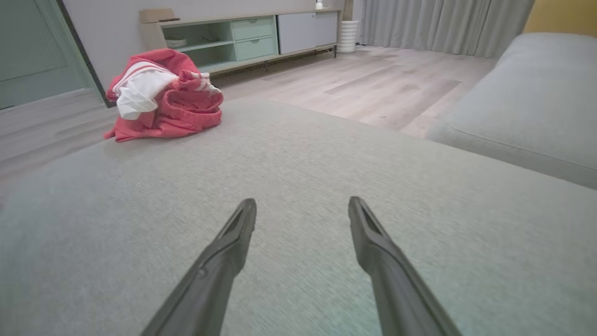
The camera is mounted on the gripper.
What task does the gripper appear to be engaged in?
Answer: It appears to be approaching a crumpled piece of red and white fabric, possibly to pick it up or fold it.
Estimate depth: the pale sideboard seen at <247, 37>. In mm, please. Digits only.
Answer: 1897
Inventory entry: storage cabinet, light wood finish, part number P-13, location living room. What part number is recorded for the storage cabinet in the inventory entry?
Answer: P-13
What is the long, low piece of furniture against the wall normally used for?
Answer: It is normally used for storing and displaying household items.
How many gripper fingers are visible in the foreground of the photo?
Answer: Two fingers
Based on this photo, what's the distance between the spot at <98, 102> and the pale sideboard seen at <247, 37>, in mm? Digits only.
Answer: 1375
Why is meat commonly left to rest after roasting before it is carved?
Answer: Resting allows the meat to retain more of its juices when it is carved.
